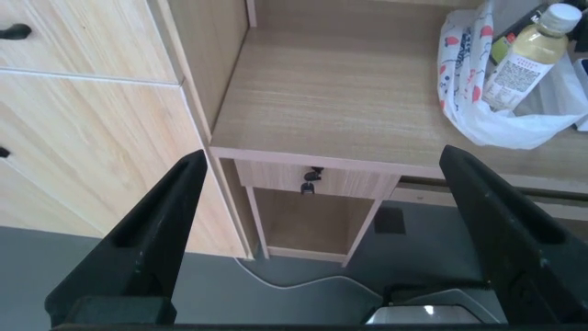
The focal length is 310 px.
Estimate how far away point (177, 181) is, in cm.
10.7
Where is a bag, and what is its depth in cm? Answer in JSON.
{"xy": [552, 108], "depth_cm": 44.1}
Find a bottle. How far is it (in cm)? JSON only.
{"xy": [539, 46], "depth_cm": 40.5}
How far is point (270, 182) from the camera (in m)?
0.575
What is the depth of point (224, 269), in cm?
108.6
